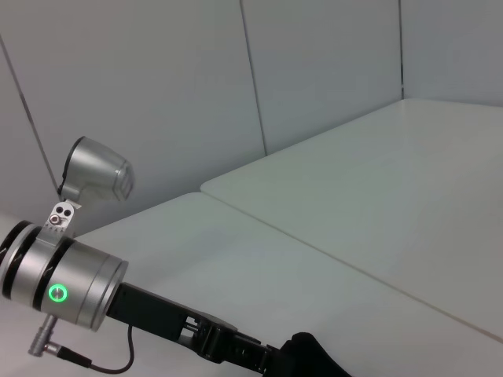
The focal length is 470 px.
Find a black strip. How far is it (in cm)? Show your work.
Pixel: (67, 243)
Endpoints: (34, 307), (67, 238)
Span in the image = sqrt((67 - 34)^2 + (307 - 238)^2) = 76 px
Actual span ≈ 5.5 cm
Depth = focal length * actual span / span in the image = 470 * 5.5 / 76 = 34.0 cm
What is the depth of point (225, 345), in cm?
36.7
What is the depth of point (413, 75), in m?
1.087
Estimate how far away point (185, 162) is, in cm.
90.2
